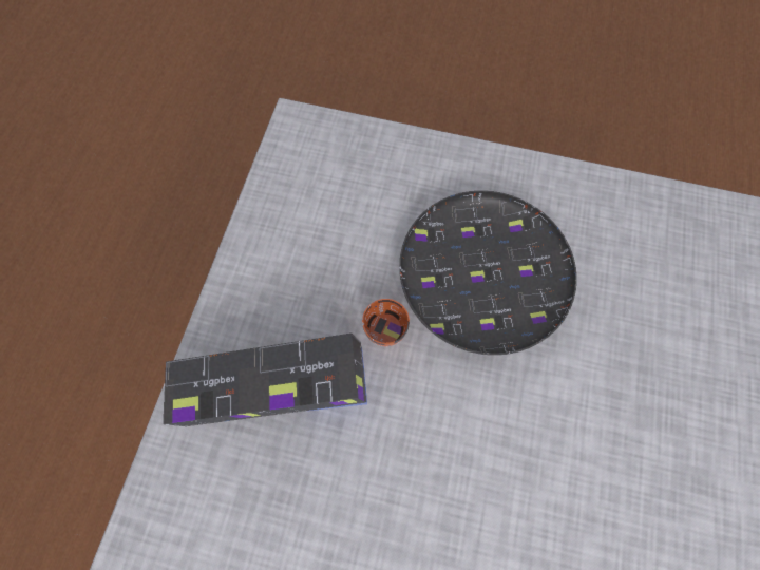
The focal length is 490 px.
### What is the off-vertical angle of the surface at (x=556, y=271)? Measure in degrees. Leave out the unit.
65

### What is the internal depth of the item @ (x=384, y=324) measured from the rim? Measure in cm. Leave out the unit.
2.8

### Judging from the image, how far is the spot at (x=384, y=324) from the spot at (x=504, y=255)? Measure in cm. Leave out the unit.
14.9

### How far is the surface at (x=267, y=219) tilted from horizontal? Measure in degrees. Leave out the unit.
0

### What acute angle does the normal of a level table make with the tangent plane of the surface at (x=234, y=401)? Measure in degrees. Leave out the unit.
79

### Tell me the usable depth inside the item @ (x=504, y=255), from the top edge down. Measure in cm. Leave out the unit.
2.0

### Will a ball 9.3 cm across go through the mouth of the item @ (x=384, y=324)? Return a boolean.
false

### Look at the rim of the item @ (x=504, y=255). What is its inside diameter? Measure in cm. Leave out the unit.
17.6

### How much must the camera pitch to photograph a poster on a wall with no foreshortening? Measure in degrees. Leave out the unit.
70

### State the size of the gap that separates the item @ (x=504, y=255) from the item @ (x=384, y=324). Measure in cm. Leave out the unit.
0.7

